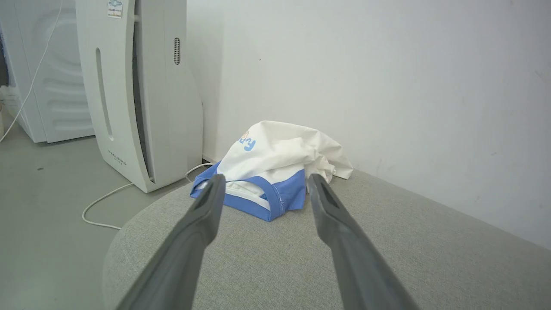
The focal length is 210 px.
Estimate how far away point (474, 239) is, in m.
0.338
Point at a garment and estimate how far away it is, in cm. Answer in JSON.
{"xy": [282, 152], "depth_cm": 35.7}
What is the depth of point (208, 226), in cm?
7.9
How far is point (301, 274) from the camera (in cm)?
24.9
